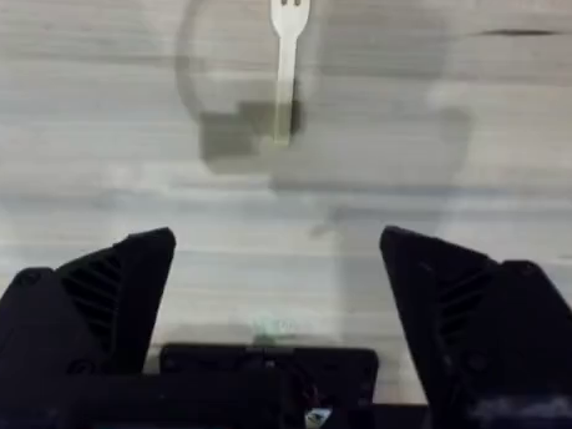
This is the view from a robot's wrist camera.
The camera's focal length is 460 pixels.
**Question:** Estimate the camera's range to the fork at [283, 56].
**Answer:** Roughly 30.7 cm from the viewpoint.

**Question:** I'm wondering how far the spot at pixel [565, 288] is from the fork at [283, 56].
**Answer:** I'd say 31.3 cm.

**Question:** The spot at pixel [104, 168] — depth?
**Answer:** It's roughly 34.1 cm from the lens.

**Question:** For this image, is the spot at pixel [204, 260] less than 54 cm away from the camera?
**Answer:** Yes.

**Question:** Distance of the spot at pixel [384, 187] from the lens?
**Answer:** The depth is 35.5 cm.

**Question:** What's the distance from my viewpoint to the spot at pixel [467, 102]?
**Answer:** Roughly 32.8 cm.

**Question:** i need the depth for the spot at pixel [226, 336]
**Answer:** I'd estimate 41.6 cm.

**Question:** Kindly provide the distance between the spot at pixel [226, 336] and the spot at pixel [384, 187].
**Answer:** 19.5 cm

